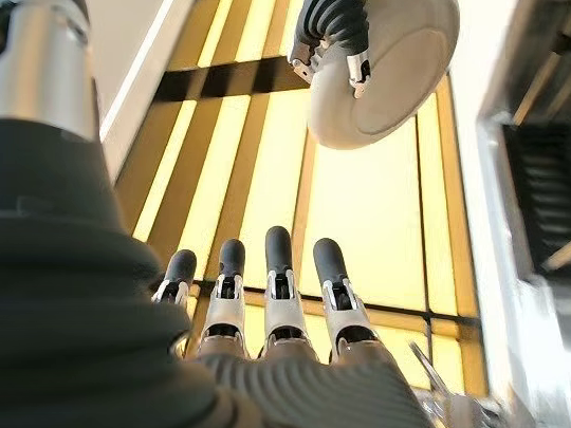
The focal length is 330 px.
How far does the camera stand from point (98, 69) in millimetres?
705

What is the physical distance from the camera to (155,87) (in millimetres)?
894

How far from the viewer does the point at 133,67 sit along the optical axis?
81.0 cm

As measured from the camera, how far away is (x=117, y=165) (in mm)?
777

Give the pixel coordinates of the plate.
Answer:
[386,58]

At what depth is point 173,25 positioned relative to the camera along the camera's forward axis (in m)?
0.961
